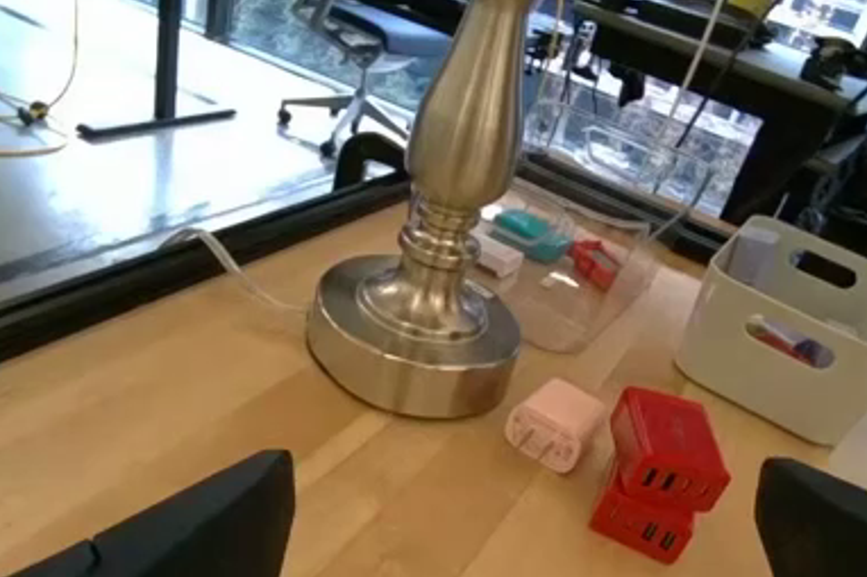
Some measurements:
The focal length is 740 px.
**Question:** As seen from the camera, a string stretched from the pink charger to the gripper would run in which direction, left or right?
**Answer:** left

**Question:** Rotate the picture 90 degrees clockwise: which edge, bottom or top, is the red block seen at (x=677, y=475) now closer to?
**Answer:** bottom

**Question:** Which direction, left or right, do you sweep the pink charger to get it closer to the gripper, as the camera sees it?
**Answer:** left

